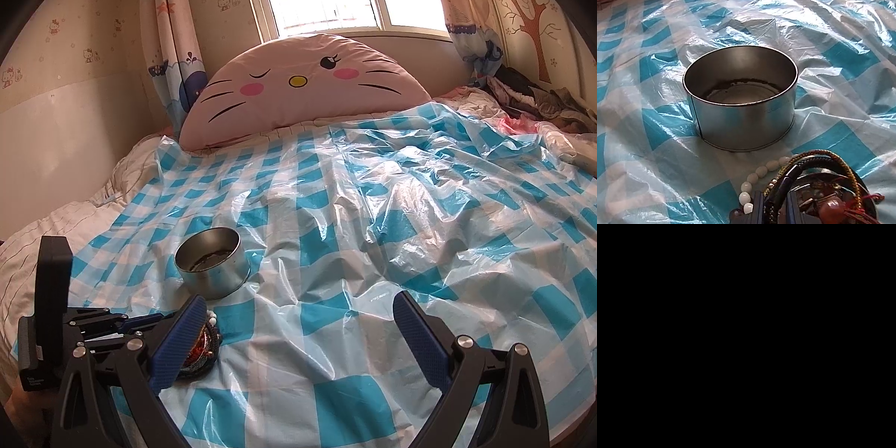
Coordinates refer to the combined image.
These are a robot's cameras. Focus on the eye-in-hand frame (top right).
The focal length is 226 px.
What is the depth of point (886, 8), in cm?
32.8
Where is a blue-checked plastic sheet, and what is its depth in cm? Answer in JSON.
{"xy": [883, 86], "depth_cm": 22.7}
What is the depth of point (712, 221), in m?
0.147
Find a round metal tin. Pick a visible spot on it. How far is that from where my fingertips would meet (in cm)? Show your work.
Where the fingertips would meet: pixel (770, 200), depth ≈ 13.1 cm
Round metal tin: pixel (741, 108), depth ≈ 15.4 cm
Ahead = object depth − fingertip depth = 15.4 − 13.1 = 2.3 cm
Right of the fingertips ≈ -2.0 cm
Down from the fingertips ≈ -5.7 cm
Total distance = √(ahead² + right² + down²) = √(2.3² + (-2.0)² + (-5.7)²) = 6.5 cm
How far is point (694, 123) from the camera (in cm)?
19.1
